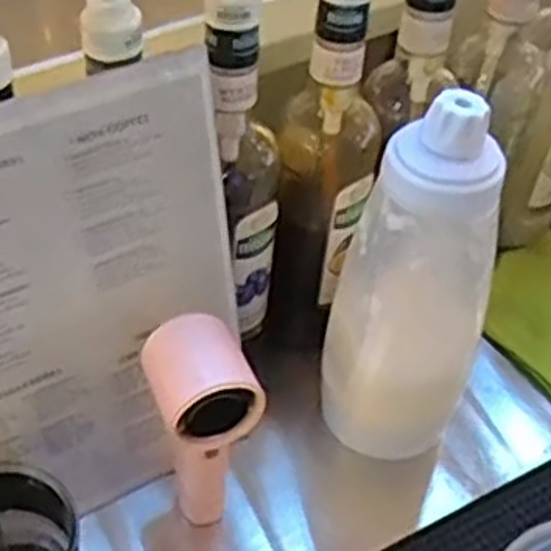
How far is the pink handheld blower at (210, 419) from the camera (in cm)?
57.0
